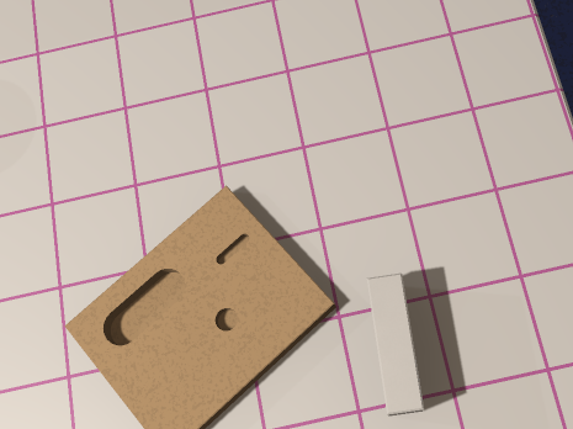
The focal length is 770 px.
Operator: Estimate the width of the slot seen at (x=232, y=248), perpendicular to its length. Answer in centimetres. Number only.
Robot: 0.5
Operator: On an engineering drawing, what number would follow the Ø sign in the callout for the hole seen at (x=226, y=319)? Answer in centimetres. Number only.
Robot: 1.1
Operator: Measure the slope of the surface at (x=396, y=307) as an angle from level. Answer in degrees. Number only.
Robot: 0
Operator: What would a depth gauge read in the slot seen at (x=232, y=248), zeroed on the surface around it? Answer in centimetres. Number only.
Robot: 0.6
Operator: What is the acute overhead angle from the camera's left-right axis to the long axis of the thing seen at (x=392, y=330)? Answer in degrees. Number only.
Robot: 83
